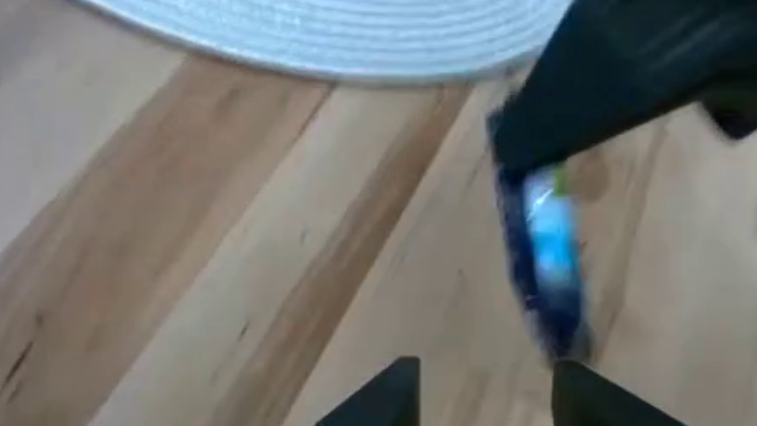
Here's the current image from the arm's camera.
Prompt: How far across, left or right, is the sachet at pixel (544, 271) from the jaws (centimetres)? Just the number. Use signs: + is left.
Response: -1.3

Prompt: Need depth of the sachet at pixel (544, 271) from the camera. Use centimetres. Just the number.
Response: 13.1

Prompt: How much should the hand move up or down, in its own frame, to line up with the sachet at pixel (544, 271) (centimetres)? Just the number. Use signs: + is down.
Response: -1.5

